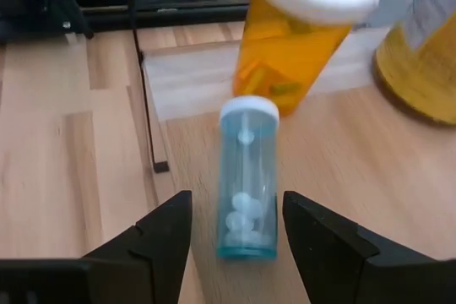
If the tiny teal vial at (247, 190) slides left in the image, does the sideways gap between it and the big yellow bottle at (436, 58) get smaller?
A) yes
B) no
B
Shifting the orange white-capped vial at (285, 55) which way, left or right in the camera view, would widen the horizontal gap between it and the big yellow bottle at (436, 58)?
A) left
B) right
A
